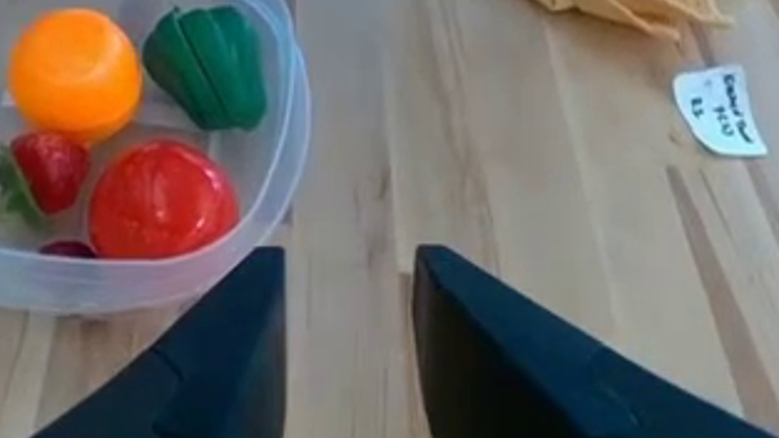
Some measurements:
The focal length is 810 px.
Width-wise, the green vegetable at [200, 51] comes in at 46 mm.
For the red tomato at [160, 192], the width is 51 mm.
A gripper closing on the orange ball at [73, 63] needs an opening of about 50 mm.
By my estimate, the orange ball at [73, 63] is 306 mm from the camera.
